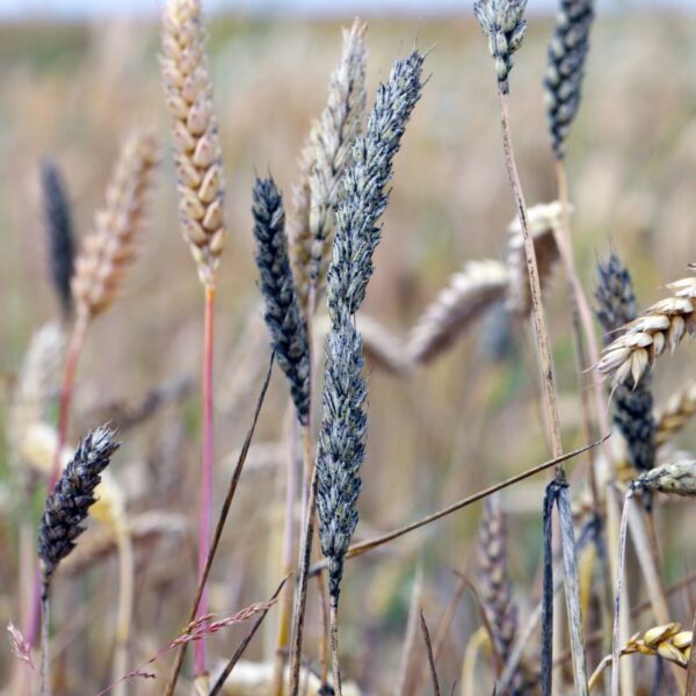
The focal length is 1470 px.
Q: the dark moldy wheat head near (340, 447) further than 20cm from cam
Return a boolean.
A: True
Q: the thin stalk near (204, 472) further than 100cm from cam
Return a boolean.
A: False
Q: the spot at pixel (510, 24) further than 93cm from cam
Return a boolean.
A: False
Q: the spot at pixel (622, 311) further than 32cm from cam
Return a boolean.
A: True
